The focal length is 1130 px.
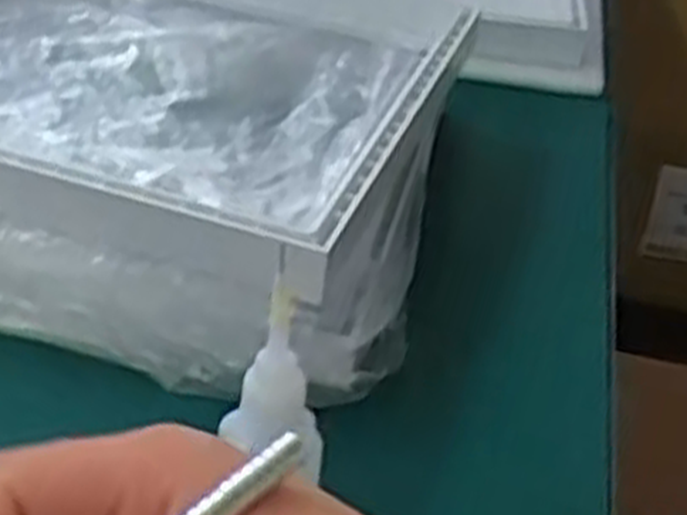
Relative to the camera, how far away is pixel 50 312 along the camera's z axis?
47.6cm

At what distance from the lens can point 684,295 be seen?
3.811 feet

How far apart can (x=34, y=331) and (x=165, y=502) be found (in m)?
0.253

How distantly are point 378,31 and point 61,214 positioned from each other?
0.233 meters

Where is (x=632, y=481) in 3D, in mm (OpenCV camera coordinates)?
(309, 241, 1253)

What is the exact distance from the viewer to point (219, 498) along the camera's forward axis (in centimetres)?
23.6

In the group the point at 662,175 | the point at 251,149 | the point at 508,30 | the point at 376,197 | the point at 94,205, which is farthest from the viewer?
the point at 662,175

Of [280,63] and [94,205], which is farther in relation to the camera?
[280,63]

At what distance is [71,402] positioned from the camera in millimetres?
445

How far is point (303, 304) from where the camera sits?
44.5 cm

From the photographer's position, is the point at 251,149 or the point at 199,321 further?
the point at 251,149

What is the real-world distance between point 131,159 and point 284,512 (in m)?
0.354

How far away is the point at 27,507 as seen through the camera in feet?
0.743

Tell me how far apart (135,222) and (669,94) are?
24.62 inches

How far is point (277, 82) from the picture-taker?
616 mm

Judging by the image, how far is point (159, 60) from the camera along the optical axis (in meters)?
0.608

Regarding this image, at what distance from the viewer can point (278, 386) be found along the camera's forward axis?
0.379 metres

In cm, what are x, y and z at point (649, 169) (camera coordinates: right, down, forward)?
(27.4, -8.0, 104.2)

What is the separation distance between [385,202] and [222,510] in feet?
1.018

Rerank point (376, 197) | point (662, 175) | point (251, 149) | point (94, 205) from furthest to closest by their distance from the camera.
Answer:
point (662, 175) > point (251, 149) > point (376, 197) > point (94, 205)

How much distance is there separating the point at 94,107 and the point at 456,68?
22.9cm

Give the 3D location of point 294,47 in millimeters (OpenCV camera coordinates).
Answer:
(-27, -116, 625)

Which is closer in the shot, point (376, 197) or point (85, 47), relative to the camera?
point (376, 197)
